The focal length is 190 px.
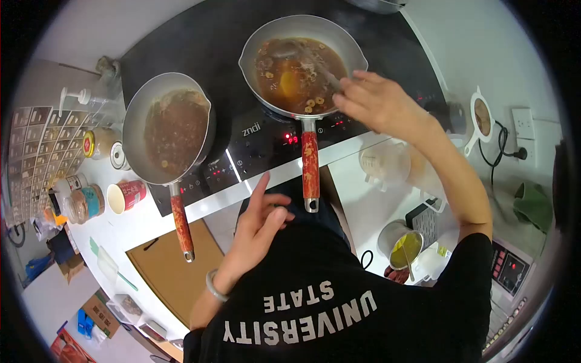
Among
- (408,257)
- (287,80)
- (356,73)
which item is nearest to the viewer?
(356,73)

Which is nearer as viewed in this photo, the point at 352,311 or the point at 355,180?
the point at 352,311

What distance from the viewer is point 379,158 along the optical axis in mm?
487

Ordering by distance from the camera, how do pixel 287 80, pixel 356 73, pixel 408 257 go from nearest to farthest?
pixel 356 73 → pixel 287 80 → pixel 408 257

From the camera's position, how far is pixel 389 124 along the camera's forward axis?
190mm

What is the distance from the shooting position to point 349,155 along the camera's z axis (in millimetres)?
484

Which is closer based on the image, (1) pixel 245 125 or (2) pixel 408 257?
(1) pixel 245 125

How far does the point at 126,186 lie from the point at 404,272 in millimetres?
989

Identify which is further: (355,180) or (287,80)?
(355,180)

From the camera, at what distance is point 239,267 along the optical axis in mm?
249

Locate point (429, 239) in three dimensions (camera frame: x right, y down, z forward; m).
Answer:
(0.537, 0.192, 0.518)

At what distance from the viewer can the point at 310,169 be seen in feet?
0.956

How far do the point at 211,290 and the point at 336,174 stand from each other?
41.1 cm

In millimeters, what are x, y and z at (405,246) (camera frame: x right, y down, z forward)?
(417, 204, 523)

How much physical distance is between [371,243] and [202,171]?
1.799 ft

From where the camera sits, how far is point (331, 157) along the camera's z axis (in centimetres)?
48.3

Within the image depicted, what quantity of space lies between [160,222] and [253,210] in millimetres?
525

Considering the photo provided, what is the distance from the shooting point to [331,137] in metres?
0.380

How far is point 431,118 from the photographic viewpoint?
17.2 cm

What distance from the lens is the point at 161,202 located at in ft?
1.279

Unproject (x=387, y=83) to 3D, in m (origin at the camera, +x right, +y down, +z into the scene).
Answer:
(0.129, -0.132, 0.181)

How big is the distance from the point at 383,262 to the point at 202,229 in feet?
3.728

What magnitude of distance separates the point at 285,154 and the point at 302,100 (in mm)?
121
